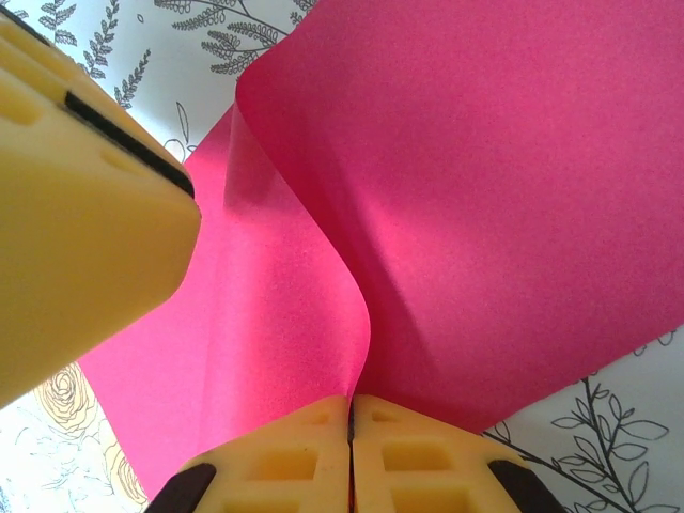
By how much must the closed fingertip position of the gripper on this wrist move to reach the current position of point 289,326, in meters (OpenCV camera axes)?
(-0.014, -0.019, 0.004)

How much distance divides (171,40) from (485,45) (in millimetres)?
84

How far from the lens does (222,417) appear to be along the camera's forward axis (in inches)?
4.15

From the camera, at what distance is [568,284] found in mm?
76

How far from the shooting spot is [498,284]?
8.0 cm

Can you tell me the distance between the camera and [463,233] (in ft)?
0.271

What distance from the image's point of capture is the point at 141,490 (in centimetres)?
12.8

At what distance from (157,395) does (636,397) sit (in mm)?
119

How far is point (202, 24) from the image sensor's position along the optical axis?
0.109m

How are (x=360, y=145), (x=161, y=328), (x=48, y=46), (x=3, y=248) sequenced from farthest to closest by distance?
(x=161, y=328) > (x=360, y=145) > (x=48, y=46) > (x=3, y=248)

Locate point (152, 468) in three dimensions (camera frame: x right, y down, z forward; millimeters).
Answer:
(-58, 64, 125)

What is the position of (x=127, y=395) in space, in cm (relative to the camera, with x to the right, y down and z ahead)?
(-6.7, 4.3, 12.8)

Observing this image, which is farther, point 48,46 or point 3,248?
point 48,46

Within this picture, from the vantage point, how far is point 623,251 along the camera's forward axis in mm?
72

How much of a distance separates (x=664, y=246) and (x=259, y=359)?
0.279 feet

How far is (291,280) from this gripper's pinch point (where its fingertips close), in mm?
33

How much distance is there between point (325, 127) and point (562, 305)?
0.061m

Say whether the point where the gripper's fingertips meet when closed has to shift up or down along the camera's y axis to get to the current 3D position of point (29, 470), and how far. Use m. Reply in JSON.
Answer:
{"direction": "down", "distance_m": 0.043}

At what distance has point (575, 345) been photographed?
3.00 inches

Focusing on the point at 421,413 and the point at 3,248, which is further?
the point at 421,413

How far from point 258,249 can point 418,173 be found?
4.1 cm

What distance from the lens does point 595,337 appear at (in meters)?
0.075

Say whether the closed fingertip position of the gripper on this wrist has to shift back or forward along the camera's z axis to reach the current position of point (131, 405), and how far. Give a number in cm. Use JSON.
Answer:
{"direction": "forward", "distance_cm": 3.4}

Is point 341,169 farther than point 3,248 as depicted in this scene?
Yes

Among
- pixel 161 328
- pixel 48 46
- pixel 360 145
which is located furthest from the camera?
pixel 161 328

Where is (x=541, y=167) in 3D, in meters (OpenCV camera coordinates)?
(0.036, -0.016, 0.077)

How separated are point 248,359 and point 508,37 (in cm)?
8.9
